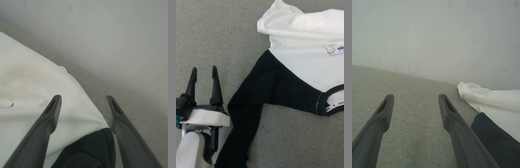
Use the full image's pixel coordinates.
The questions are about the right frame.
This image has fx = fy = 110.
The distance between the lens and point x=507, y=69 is 0.490 m.
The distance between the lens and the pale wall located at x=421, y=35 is 0.438 m.
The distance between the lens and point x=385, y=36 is 0.446 m.
